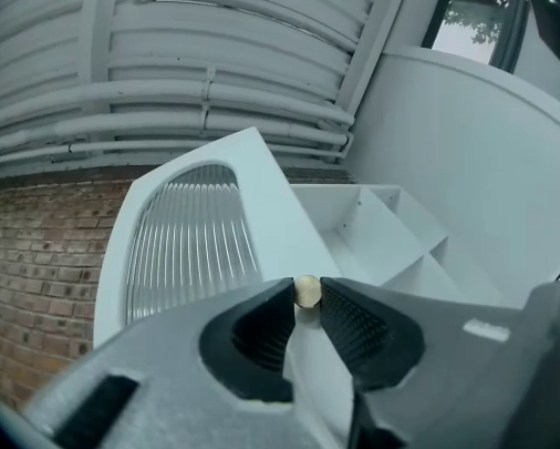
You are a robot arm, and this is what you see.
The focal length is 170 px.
Judging from the image, how far is point (238, 106) from point (294, 162)? Report lengths in mm. Digits only. 595
camera to point (252, 115) distance pls
Report lengths in mm. Digits only. 1087
Which is nearer to the camera, would you say: point (224, 50) or point (238, 106)? point (224, 50)
Find which of point (444, 277) and point (294, 162) lies farther from the camera. point (294, 162)
Camera-to-point (293, 110) range? Report lengths in mm. Digits only. 812
